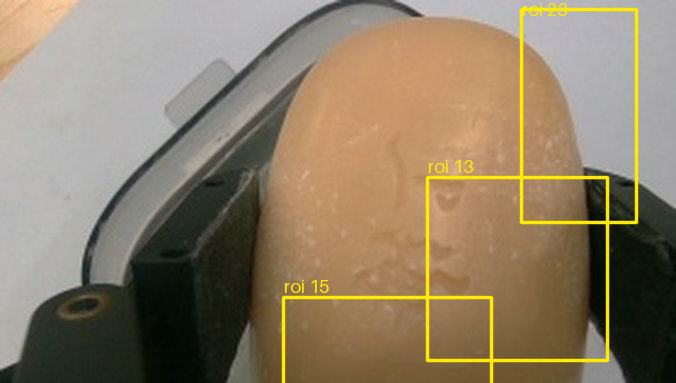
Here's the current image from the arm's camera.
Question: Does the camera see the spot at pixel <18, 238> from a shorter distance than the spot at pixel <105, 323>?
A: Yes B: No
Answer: B

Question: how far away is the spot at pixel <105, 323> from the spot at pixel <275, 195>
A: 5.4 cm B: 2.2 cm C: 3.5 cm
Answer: C

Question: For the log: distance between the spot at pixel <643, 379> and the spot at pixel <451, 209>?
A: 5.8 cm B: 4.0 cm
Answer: B

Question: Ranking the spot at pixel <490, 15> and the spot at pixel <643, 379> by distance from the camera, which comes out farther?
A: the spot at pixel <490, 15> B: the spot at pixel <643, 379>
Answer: A

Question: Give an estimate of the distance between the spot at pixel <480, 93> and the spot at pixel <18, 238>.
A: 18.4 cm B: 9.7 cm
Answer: A

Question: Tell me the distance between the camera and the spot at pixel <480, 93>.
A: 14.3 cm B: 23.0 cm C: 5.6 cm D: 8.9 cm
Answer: D

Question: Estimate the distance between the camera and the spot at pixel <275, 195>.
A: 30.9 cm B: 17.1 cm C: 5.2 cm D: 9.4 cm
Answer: D

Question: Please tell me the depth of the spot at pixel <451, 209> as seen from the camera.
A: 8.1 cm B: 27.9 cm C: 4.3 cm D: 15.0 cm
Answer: A

